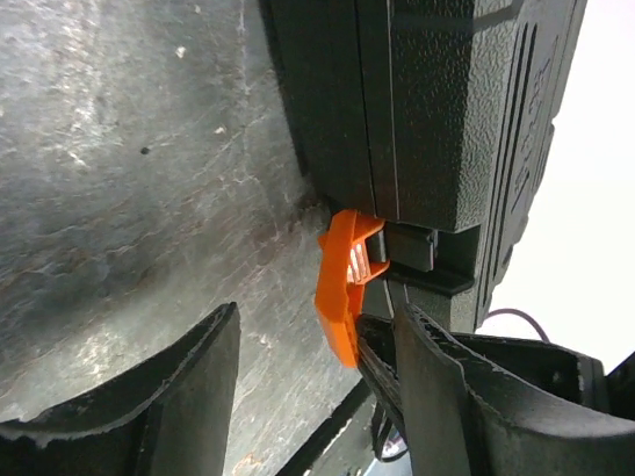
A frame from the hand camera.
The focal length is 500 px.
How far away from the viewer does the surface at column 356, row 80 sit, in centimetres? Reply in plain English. The estimated depth of the surface at column 356, row 80 from the camera is 13.3 cm.
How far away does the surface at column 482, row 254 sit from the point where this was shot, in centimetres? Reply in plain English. The distance between the lens and the surface at column 482, row 254 is 18.9 cm.
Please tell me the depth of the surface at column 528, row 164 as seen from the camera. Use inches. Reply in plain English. From where the picture was taken, the surface at column 528, row 164 is about 8.3 in away.
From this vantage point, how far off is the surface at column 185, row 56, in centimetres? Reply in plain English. The estimated depth of the surface at column 185, row 56 from the camera is 12.3 cm.
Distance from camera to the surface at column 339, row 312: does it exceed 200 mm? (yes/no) No
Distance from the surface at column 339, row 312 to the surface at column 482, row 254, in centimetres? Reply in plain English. A straight line from the surface at column 482, row 254 to the surface at column 339, row 312 would be 6.2 cm long.
